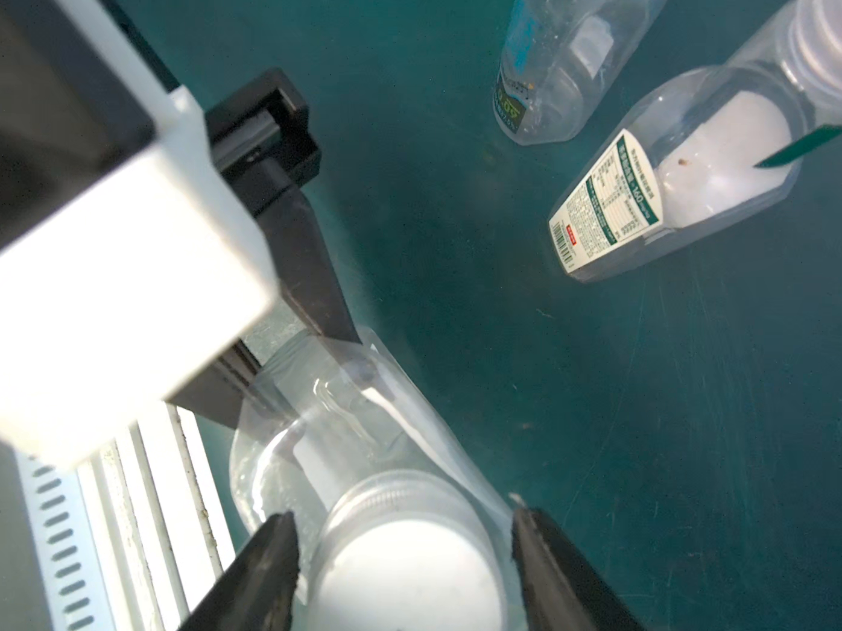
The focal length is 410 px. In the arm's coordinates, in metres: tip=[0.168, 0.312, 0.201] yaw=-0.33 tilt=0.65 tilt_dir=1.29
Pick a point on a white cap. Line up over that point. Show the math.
White cap: pixel (407, 599)
Where the gripper would land: (400, 538)
Offset right in the image ≈ 0.002 m
Offset up in the image ≈ -0.005 m
Image right, in the arm's axes = (cos(yaw), sin(yaw)) = (cos(-0.33), sin(-0.33)) = (0.946, -0.324)
Image up, in the arm's axes = (-sin(yaw), cos(yaw)) = (0.324, 0.946)
Move = offset right · image right + offset up · image up = 0.002 · (0.946, -0.324) + (-0.005) · (0.324, 0.946) = (0.000, -0.005) m
New position = tip + move = (0.168, 0.312) + (0.000, -0.005) = (0.168, 0.307) m
Length of the move = √(0.000² + (-0.005)²) = 0.005 m
Lined up already (within 0.02 m)? 0.005 < 0.02, so yes
